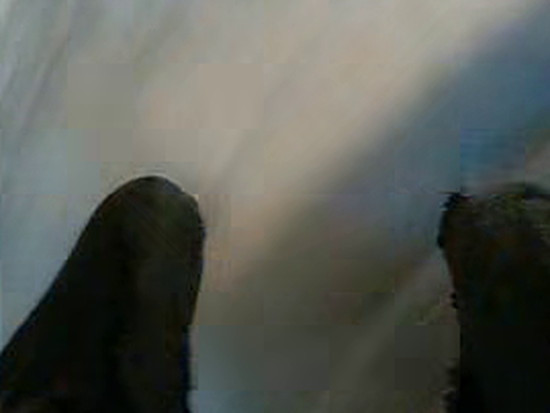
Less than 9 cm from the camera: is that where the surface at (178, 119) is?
No
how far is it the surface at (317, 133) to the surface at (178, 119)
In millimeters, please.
31 mm
